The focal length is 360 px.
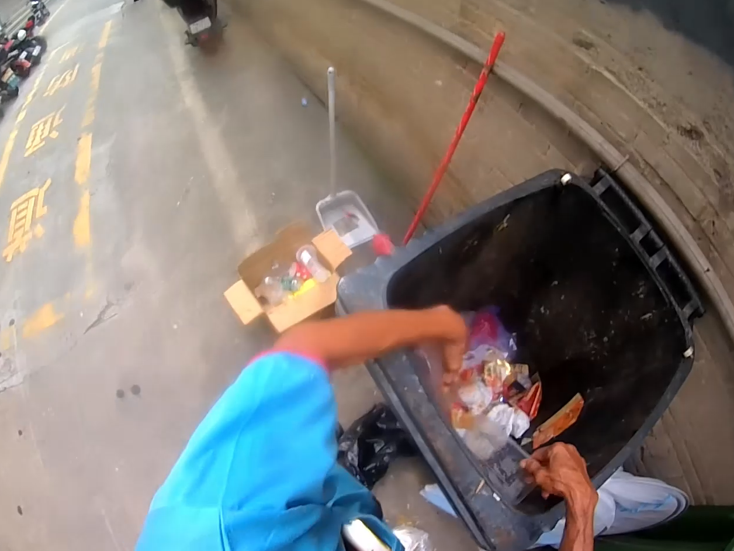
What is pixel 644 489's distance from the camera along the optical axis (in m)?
0.60

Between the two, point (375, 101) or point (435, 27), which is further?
point (375, 101)

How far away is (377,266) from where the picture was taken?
63.5cm

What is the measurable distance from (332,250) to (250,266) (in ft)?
1.13

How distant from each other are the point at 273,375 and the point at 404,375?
30.2cm

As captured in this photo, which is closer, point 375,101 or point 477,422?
point 477,422

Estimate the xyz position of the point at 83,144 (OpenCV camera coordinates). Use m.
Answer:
(-2.177, -1.031, 1.997)

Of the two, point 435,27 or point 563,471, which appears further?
point 435,27

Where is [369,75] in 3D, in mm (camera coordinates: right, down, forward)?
(23, -967, 1557)

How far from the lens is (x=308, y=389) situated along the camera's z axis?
297 mm

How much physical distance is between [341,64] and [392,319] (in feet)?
5.81

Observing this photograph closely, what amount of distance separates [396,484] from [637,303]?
1.06 m

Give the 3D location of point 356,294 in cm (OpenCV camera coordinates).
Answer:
(-1.8, 3.2, 61.4)

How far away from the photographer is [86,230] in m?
1.64

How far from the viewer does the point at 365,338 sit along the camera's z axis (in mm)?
437

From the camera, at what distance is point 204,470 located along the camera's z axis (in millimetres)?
180

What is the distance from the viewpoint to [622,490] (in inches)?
24.76

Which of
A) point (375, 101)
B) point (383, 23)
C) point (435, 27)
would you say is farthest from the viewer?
point (375, 101)

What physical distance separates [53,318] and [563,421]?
2318mm

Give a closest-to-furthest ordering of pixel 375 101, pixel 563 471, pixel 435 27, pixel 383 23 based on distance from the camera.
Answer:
pixel 563 471
pixel 435 27
pixel 383 23
pixel 375 101

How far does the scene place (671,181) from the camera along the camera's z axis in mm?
550

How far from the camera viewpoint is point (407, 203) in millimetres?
1711

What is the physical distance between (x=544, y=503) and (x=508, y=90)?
1.02 m
